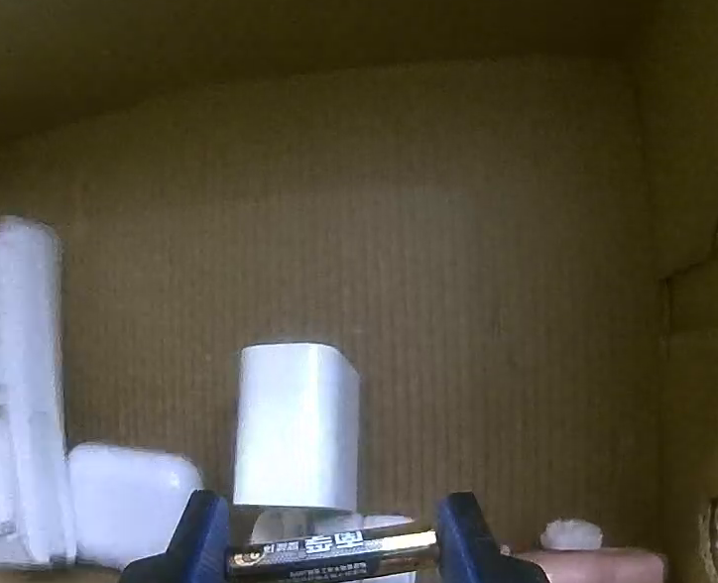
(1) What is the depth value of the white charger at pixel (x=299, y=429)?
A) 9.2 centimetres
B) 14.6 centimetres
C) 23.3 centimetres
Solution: B)
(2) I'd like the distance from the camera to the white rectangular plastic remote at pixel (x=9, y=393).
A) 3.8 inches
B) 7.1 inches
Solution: B)
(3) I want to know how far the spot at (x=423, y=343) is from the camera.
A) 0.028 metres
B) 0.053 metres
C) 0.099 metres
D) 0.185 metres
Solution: D)
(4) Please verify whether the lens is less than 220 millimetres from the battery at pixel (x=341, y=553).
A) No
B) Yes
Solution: B)
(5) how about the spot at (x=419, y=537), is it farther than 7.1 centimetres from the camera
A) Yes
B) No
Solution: A)
